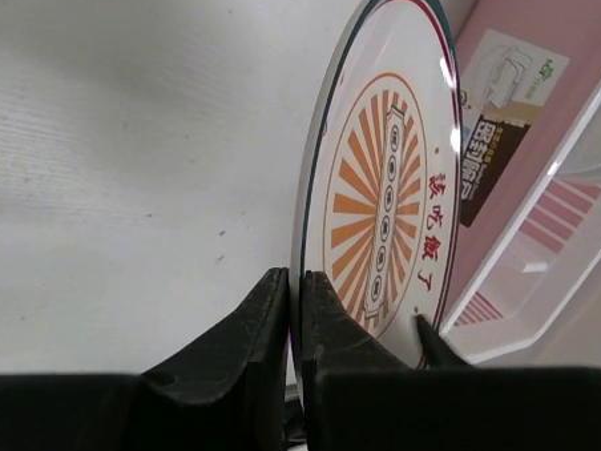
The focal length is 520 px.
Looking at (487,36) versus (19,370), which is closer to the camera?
(19,370)

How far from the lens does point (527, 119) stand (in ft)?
1.289

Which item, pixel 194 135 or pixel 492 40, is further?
pixel 492 40

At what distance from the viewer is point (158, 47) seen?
0.992 feet

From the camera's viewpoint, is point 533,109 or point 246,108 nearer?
point 246,108

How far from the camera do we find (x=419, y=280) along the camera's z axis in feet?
0.793

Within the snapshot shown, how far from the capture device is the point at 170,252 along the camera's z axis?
15.65 inches

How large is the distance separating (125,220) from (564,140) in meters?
0.310

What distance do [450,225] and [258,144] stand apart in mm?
180

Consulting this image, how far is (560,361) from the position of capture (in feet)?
2.648

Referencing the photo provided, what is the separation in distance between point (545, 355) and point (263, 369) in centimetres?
86.3

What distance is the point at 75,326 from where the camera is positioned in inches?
15.10

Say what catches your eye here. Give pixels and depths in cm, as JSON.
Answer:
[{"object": "orange sunburst plate", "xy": [384, 196], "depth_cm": 20.6}, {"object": "rack", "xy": [577, 44], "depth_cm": 36.9}]

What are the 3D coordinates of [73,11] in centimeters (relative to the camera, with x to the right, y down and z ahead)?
(-11.5, -10.9, 26.5)

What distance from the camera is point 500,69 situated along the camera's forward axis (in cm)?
41.3

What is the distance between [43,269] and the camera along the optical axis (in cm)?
34.0

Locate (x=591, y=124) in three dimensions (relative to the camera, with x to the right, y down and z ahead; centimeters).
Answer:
(21.1, -7.3, 36.9)

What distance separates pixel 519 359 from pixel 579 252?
0.301 meters
